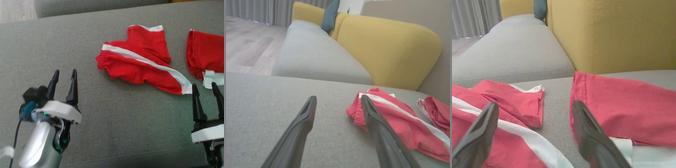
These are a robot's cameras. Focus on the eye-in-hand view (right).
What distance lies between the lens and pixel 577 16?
2.236 feet

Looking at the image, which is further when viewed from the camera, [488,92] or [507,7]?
[507,7]

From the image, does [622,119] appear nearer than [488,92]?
Yes

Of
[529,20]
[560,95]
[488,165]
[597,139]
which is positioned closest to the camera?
[597,139]

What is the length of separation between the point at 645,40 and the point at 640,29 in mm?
38

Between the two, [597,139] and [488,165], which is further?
[488,165]

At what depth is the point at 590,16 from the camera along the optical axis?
22.85 inches

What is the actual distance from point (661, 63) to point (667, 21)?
0.424 feet

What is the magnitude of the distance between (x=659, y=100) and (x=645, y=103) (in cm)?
2.4

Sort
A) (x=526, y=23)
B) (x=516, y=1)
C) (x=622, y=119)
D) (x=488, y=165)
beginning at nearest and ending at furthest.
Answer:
(x=488, y=165), (x=622, y=119), (x=526, y=23), (x=516, y=1)

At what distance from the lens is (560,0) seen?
108.3cm

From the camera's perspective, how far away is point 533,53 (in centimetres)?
77.6

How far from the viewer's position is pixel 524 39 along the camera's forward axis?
3.320ft

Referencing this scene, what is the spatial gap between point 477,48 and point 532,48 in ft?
1.064

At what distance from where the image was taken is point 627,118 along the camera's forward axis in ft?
0.781

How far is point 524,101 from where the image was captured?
332mm

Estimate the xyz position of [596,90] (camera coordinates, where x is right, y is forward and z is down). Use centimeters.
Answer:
(4.8, 28.4, 1.0)

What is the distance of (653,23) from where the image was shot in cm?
58.2

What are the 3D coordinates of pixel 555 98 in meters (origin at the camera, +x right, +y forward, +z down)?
(-0.017, 0.369, 0.030)

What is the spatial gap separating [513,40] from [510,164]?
87.6 cm

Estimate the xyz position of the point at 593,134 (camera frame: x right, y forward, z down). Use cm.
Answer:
(1.3, 8.4, 2.3)

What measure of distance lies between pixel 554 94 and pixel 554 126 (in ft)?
0.348

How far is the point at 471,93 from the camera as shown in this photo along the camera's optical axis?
0.264m
